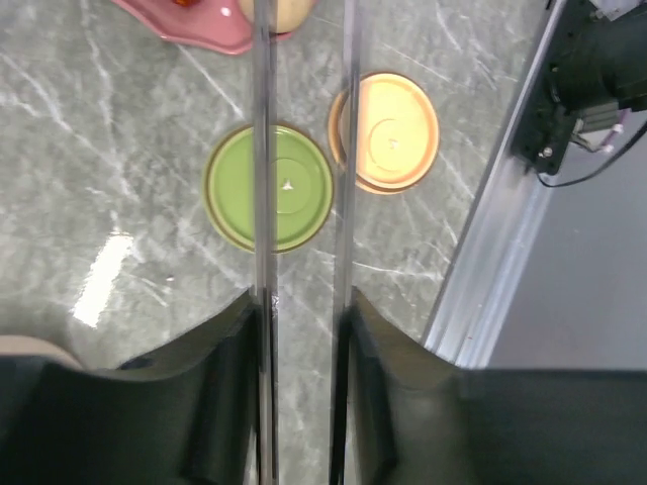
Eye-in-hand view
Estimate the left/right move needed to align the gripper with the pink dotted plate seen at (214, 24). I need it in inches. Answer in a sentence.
Centering the tool tip on the pink dotted plate seen at (214, 24) calls for a sideways translation of 3.3 inches left.
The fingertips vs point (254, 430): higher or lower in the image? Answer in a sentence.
In the image, the fingertips appear higher than point (254, 430).
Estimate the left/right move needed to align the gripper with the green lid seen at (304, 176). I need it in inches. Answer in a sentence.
Centering the tool tip on the green lid seen at (304, 176) calls for a sideways translation of 0.5 inches left.
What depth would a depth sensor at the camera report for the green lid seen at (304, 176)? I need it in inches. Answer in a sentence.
The estimated depth of the green lid seen at (304, 176) from the camera is 13.6 inches.
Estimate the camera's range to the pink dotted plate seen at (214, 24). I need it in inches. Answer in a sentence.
From the viewpoint of this photo, the pink dotted plate seen at (214, 24) is 12.3 inches away.
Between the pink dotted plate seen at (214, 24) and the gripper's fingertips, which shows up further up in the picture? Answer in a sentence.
The pink dotted plate seen at (214, 24) is further up in the picture.
